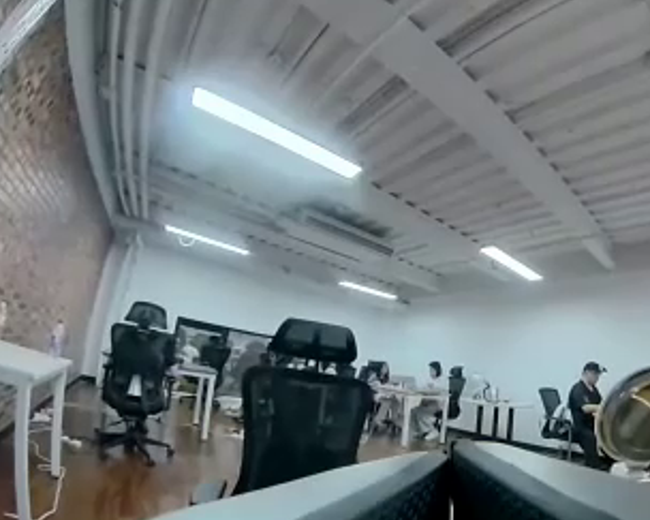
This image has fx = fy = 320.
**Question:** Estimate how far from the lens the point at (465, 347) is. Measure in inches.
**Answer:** 185.9 in

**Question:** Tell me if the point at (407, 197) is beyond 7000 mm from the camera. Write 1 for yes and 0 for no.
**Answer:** 0

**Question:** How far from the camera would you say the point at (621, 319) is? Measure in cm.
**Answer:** 280.6 cm

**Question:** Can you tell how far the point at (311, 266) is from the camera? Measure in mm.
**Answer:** 5176 mm

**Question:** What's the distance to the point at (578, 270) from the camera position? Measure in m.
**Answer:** 3.511 m

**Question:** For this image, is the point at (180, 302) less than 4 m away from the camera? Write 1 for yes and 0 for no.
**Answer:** 0

